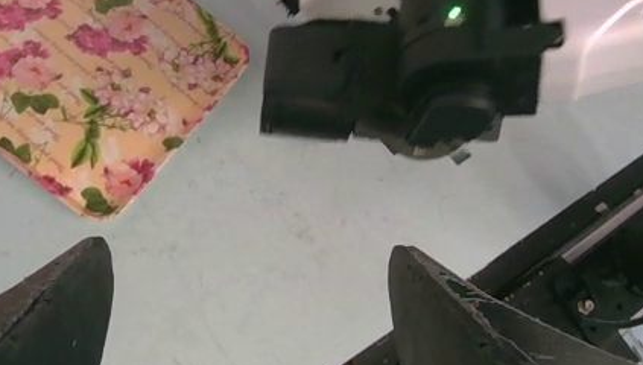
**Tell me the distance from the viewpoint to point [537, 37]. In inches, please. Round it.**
~11 in

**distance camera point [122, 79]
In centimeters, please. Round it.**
~54 cm

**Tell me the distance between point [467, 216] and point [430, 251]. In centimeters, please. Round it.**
~6 cm

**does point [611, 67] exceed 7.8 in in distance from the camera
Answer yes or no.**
yes

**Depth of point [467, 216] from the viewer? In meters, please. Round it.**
~0.63 m

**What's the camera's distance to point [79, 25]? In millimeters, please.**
~538 mm

